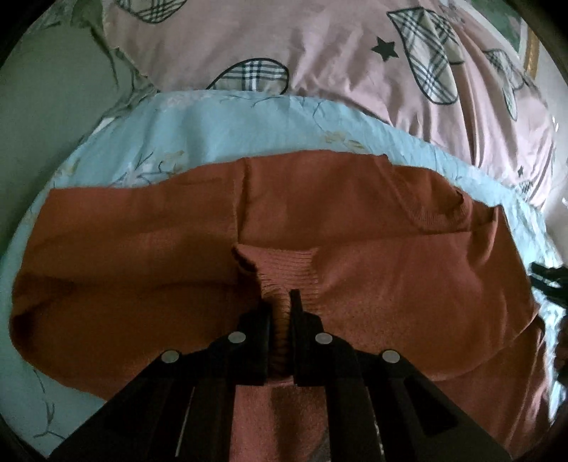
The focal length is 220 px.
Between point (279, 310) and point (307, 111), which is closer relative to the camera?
point (279, 310)

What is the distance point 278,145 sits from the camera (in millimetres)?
241

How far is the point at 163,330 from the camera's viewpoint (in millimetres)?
115

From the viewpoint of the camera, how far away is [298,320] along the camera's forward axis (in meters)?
0.093

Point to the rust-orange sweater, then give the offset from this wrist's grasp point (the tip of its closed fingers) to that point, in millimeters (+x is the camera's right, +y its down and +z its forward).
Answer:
(355, 213), offset (71, -59, 66)

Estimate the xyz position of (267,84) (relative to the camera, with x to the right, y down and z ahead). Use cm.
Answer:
(-2.1, -26.2, 30.8)

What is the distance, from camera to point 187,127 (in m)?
0.232

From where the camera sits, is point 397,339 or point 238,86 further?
point 238,86

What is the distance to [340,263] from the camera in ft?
0.532

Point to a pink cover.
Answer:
[319,53]

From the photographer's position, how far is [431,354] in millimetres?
133

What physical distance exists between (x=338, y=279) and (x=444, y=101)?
0.413 meters

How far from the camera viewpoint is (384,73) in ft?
0.844

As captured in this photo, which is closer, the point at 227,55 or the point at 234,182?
the point at 234,182

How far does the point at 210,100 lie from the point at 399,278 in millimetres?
333

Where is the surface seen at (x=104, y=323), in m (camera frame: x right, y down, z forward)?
(-0.124, 0.060, 0.109)

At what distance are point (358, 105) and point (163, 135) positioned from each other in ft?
1.026

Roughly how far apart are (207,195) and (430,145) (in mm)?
421

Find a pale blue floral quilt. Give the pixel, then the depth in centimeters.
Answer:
(248, 120), 25.5 centimeters

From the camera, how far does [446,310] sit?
158 millimetres
